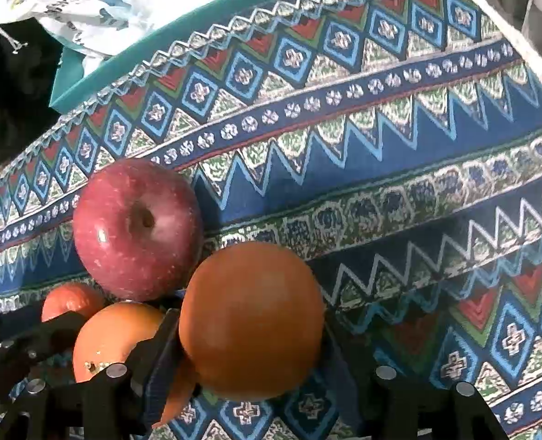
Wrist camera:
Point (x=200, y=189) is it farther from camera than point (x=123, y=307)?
yes
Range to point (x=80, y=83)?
Close to 28.8 centimeters.
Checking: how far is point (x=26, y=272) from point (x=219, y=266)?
My estimate is 23.1 centimeters.
